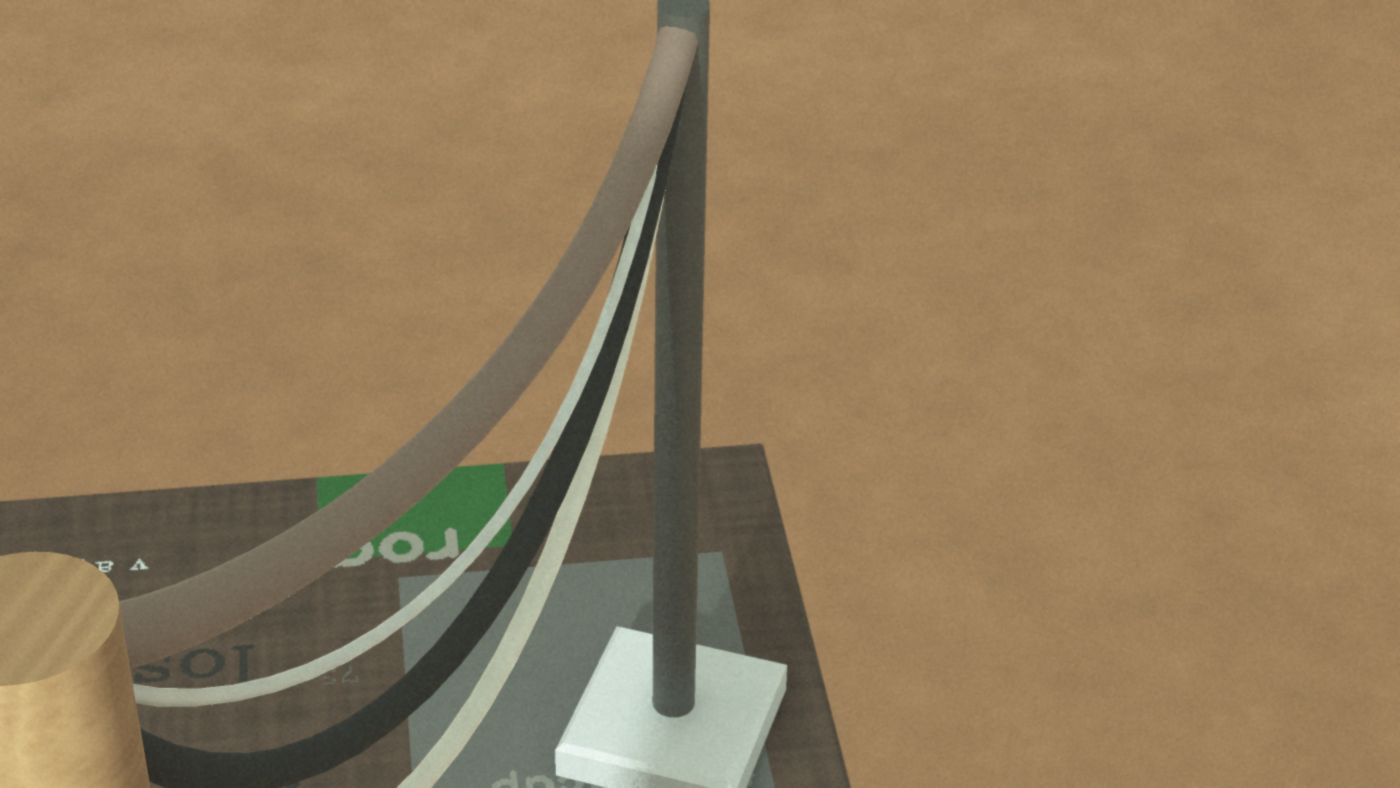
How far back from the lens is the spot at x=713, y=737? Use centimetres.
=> 78 cm
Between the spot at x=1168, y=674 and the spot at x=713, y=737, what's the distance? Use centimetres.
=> 99 cm
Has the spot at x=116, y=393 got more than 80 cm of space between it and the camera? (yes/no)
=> Yes
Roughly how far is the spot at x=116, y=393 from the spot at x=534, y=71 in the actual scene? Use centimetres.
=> 58 cm
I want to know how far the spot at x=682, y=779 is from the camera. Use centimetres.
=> 77 cm
